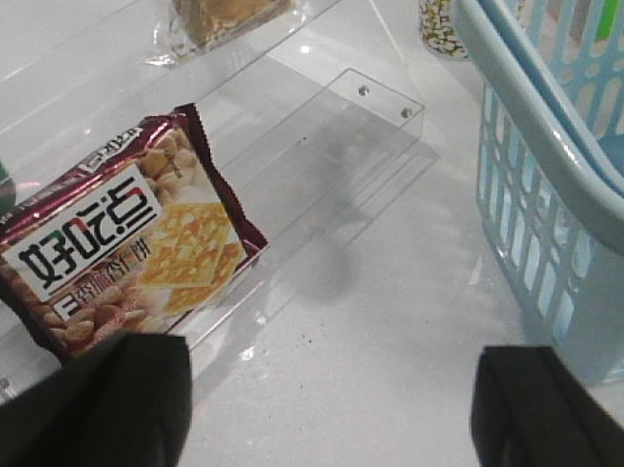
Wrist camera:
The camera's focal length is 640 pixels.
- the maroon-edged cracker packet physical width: 13.5 centimetres
